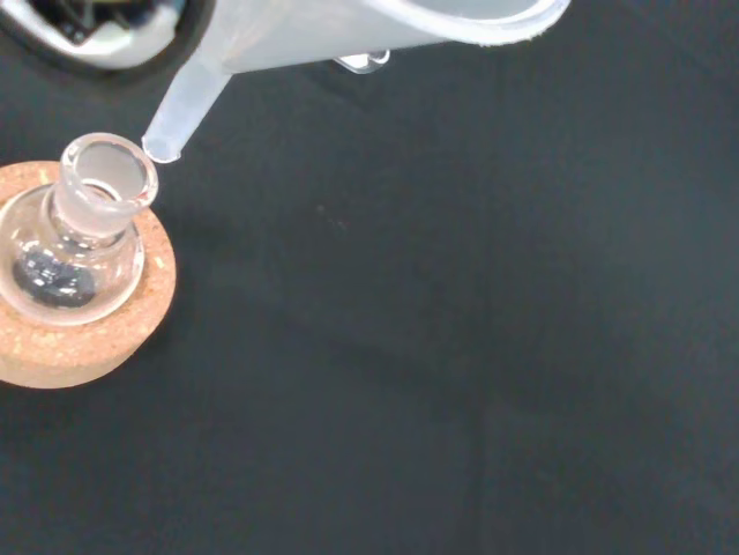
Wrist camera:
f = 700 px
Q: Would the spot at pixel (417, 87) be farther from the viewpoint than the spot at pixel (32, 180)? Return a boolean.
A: true
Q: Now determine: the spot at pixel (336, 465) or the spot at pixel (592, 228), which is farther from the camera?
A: the spot at pixel (592, 228)
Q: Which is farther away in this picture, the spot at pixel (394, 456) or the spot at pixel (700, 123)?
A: the spot at pixel (700, 123)
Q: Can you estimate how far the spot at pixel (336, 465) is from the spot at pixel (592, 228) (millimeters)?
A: roughly 263 mm
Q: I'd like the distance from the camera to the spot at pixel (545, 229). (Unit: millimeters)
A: roughly 451 mm
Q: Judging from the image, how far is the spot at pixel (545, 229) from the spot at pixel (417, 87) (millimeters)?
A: roughly 121 mm
